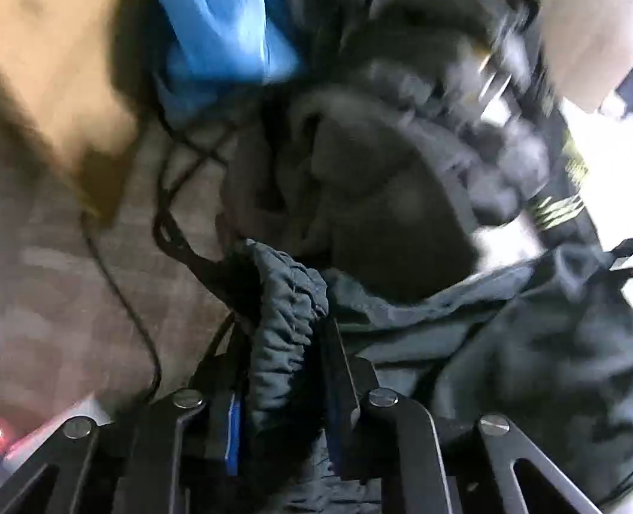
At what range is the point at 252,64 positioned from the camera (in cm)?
17.6

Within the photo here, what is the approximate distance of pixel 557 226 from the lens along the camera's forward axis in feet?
0.955

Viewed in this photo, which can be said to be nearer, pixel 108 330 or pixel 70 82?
pixel 70 82

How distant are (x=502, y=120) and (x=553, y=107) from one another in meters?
0.153

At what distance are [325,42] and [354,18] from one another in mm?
28

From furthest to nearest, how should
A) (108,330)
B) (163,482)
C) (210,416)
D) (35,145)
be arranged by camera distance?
1. (108,330)
2. (35,145)
3. (210,416)
4. (163,482)

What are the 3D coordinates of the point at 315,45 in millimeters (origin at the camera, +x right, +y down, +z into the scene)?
(1, -131, 203)

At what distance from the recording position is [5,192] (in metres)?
0.130

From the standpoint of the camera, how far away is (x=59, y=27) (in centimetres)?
9.3

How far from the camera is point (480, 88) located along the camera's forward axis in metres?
0.224

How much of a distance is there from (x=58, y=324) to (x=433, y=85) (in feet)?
0.807

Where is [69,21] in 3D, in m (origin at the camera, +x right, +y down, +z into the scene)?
(-0.095, -0.090, 0.097)

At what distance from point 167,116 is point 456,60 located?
18.7cm

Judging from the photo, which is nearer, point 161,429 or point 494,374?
point 161,429

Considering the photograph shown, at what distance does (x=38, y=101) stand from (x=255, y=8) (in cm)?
12.6

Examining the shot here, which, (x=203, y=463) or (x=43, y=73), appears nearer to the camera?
(x=203, y=463)

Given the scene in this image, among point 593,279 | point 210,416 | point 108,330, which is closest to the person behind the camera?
point 210,416

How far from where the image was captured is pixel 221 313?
0.183m

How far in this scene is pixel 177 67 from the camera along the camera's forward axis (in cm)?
15.7

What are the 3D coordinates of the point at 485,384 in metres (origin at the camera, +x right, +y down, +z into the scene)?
(0.104, 0.079, 0.199)

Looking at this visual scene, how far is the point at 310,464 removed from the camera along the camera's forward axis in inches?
4.00

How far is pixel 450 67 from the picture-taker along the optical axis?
0.200m

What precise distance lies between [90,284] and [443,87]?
228mm
